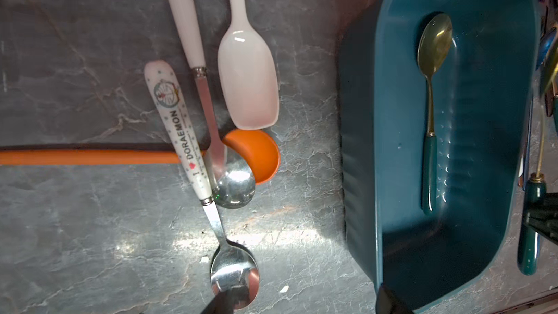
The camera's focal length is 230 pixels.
> If a gradient fades the image to black at its top edge, which of the orange spoon located at (x=261, y=155) or the white plastic spoon located at (x=246, y=81) would be dimmed more?
A: the orange spoon B: the white plastic spoon
B
> After spinning the image a half circle, would the Doraemon spoon located at (x=184, y=137) lie right or left of centre?
A: left B: right
B
> Drag the Doraemon spoon located at (x=184, y=137) horizontally toward the nearest side edge of the frame. Which of its sides is at the front, right or left?
A: left B: right
A
> Were the pink-handled metal spoon located at (x=207, y=109) moved across to the gripper's other side, would it appear left of the gripper in the image?
A: yes B: no
B
